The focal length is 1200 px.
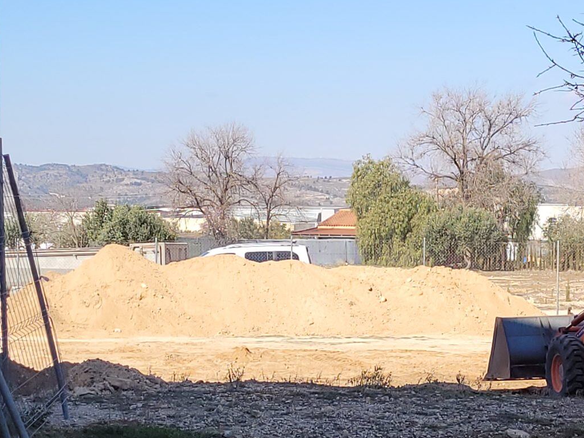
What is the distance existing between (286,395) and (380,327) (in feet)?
57.8

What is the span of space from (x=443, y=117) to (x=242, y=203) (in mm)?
13185

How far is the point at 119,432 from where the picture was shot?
9859mm

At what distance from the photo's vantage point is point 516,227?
185ft

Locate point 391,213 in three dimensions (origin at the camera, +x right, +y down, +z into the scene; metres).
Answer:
(4.10, -0.24, 49.28)

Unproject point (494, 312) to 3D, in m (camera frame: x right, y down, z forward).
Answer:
(5.35, 2.46, 31.27)

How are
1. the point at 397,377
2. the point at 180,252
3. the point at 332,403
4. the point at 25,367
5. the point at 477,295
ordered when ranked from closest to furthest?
the point at 332,403
the point at 25,367
the point at 397,377
the point at 477,295
the point at 180,252

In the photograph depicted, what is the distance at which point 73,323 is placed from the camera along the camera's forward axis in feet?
99.4

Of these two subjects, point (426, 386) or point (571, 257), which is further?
point (571, 257)

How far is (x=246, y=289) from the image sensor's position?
3144cm

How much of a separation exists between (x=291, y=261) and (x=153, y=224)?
75.2 feet

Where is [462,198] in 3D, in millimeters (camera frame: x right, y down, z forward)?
(9884, -1211, 69121)

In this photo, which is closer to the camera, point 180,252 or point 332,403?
point 332,403

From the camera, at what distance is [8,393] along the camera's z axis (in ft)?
26.6

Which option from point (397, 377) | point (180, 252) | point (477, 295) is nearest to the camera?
point (397, 377)

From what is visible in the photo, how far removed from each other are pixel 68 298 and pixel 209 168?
42100 millimetres

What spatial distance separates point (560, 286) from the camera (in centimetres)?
4225

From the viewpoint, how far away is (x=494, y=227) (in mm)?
49461

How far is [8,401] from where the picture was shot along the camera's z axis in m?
8.03

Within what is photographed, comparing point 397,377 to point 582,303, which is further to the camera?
point 582,303

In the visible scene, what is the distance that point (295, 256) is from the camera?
123ft

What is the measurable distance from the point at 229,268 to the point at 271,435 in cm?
2181

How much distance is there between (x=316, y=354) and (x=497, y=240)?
82.5 feet
